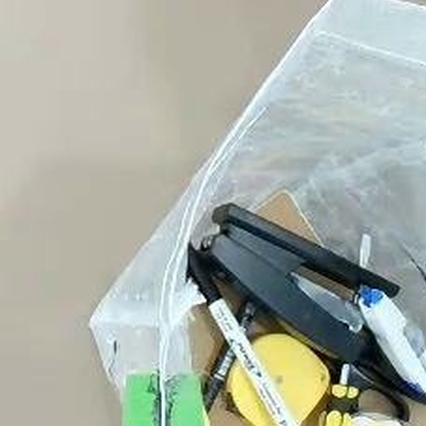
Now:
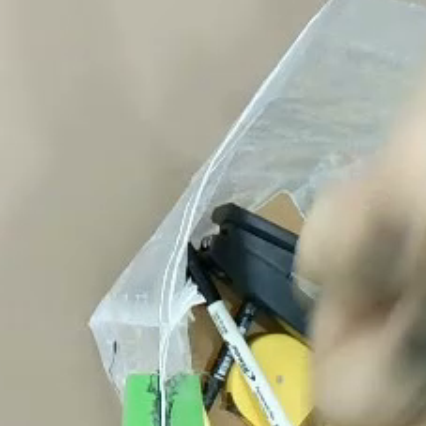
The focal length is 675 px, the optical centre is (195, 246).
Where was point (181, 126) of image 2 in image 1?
[181, 127]
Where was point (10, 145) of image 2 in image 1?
[10, 146]
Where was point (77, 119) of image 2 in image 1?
[77, 120]
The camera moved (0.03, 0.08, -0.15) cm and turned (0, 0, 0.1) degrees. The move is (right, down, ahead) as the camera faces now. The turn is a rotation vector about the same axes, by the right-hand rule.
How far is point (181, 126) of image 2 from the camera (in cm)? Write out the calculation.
In image 1: (181, 127)
Lens distortion: small
Corrected for the turn = (181, 127) rotated by (0, 0, -0.1) degrees = (181, 127)
Disparity in y = 127 − 126 = 1 px, too small to triangulate
Depth by eye ≈ 44.0 cm
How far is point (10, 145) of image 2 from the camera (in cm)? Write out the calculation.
In image 1: (10, 146)
Lens distortion: too large to triangulate
Depth by eye ≈ 41.2 cm
